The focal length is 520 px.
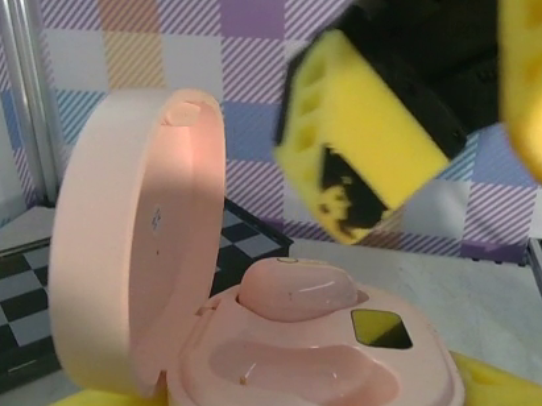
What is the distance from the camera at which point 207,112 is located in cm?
8.2

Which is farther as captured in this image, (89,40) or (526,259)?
(89,40)

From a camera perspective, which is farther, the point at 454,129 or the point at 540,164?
the point at 454,129

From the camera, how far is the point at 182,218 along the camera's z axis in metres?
0.08

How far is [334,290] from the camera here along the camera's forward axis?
0.290ft

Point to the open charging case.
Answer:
(319, 401)

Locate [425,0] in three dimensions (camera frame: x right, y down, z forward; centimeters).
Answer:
(4.7, -6.2, 15.3)

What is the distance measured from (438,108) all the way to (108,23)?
66.6 cm

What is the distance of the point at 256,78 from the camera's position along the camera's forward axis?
2.333 ft

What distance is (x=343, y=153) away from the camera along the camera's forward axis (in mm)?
135

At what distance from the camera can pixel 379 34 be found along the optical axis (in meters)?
0.16

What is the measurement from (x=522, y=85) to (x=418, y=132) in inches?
2.97

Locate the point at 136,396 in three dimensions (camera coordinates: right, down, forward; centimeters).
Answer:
(-1.5, 2.2, 6.1)

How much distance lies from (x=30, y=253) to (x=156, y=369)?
23.15 inches

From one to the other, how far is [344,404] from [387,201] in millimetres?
87

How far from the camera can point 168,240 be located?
7.8 centimetres

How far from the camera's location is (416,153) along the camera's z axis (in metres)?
0.15

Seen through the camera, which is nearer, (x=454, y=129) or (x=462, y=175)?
(x=454, y=129)
